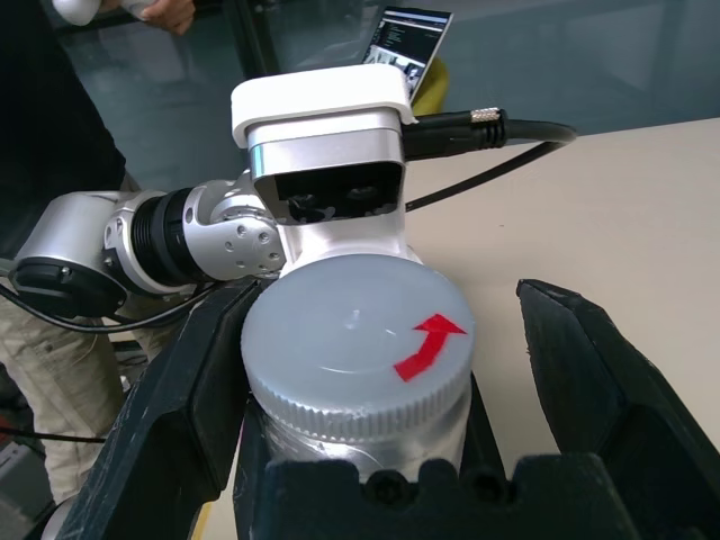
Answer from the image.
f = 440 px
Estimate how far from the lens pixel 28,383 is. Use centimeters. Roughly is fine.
~71 centimeters
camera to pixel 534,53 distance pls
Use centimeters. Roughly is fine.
~101 centimeters
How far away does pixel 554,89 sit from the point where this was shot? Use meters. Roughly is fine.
~1.06 meters
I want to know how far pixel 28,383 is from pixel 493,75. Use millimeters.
~1120 millimeters
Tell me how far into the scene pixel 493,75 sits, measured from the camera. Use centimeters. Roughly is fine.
~104 centimeters
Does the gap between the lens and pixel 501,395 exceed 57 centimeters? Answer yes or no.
No
